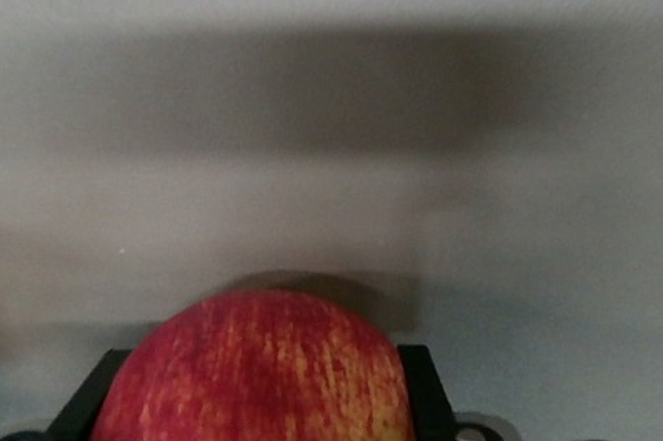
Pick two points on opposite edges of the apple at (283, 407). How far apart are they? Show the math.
Physical size ~ 5.7 cm
Opposite edges: (102, 407), (408, 407)
Apparent size = 408 - 102 = 306 px
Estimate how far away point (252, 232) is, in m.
0.154
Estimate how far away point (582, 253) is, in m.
0.145
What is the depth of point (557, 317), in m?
0.151
